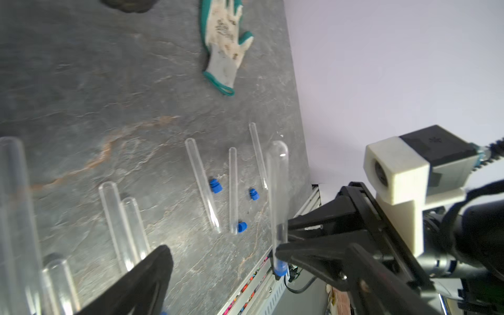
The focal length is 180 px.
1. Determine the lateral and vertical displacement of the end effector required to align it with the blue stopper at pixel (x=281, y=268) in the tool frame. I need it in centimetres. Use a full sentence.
To aim the arm at the blue stopper at pixel (x=281, y=268), jog it 2.4 cm to the right and 6.1 cm down.
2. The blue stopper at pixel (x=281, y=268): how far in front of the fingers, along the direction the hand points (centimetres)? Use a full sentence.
Along where the gripper points, the separation between its tips and the blue stopper at pixel (x=281, y=268) is 3.2 cm.
